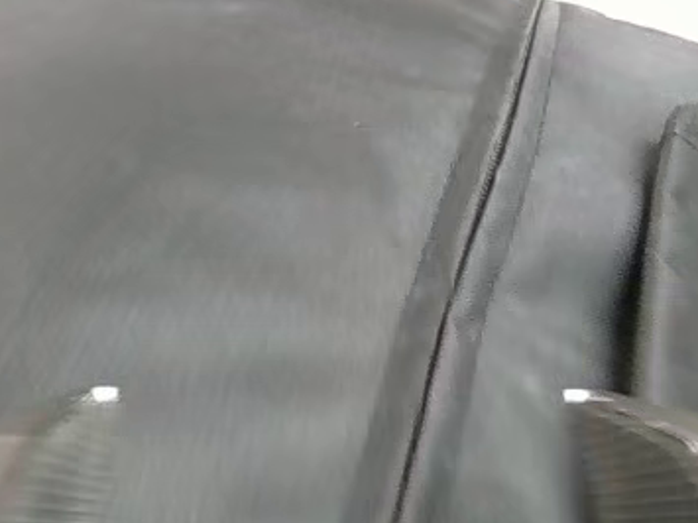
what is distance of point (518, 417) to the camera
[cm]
16.4 centimeters
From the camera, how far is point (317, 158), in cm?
22.3 centimeters
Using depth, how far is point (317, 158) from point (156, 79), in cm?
6.2 centimeters
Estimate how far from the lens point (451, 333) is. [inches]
7.1 inches
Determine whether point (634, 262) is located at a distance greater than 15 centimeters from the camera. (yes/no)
yes
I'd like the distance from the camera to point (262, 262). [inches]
7.3 inches
